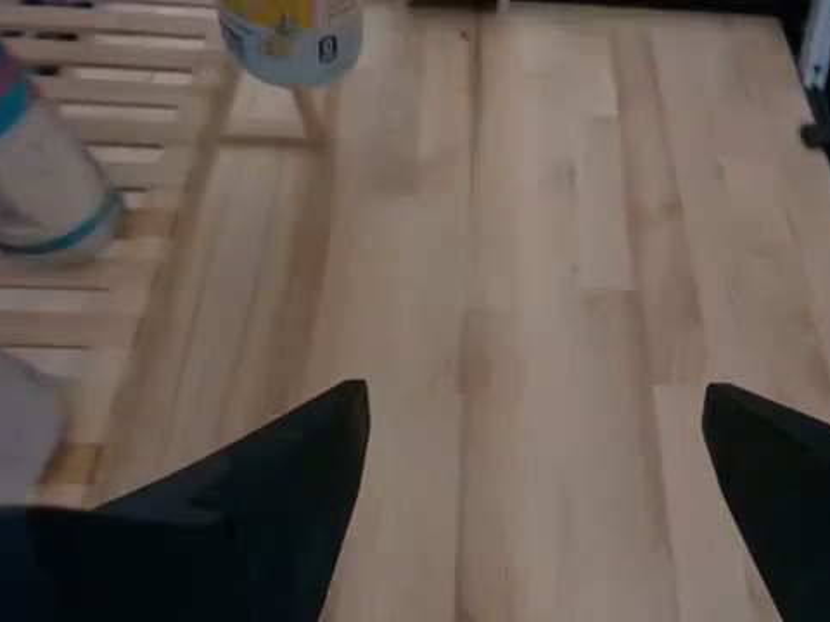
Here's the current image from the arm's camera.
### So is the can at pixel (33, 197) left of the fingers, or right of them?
Left

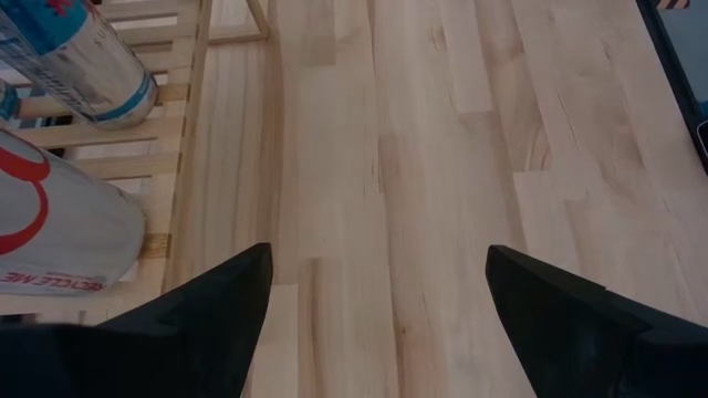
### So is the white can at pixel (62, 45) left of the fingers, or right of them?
Left

